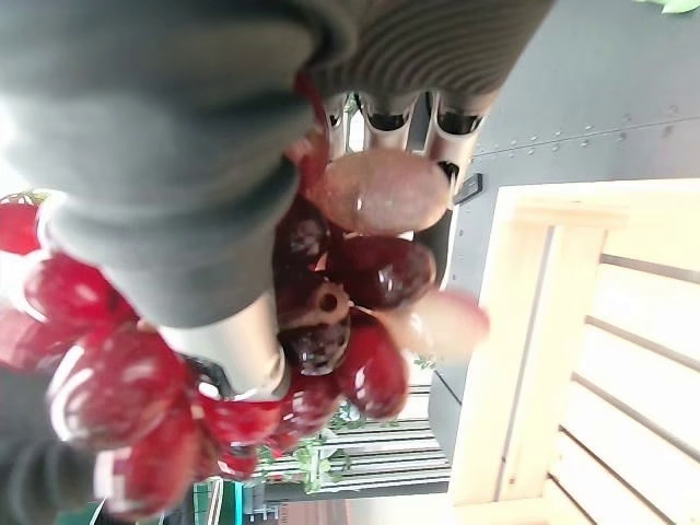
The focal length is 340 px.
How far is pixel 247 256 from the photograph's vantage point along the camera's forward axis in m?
0.064

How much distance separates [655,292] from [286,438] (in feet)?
1.228

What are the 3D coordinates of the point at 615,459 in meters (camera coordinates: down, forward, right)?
(0.183, 0.350, 0.286)

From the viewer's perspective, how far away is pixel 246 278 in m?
0.068

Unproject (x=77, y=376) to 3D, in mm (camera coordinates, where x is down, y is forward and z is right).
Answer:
(24, 84, -62)

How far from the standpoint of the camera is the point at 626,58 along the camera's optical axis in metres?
0.366

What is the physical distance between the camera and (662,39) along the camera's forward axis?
324 mm

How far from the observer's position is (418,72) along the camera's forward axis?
7.5 centimetres

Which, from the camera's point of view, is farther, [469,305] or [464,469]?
[464,469]

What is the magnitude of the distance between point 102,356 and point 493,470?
0.464 meters

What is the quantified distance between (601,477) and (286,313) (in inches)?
17.47

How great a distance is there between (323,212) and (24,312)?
0.296 feet

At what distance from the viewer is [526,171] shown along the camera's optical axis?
0.542m

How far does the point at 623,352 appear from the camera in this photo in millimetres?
346

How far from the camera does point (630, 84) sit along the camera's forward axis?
1.182ft

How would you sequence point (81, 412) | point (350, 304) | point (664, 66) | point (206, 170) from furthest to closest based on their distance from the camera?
point (664, 66)
point (350, 304)
point (81, 412)
point (206, 170)

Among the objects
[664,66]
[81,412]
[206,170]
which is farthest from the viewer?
[664,66]

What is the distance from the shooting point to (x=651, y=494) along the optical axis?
311mm

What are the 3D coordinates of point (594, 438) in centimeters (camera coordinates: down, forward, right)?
(17.2, 37.5, 28.3)

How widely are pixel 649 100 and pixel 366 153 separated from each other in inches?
15.68

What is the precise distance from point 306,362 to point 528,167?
0.570 metres

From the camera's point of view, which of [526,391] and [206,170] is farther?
[526,391]
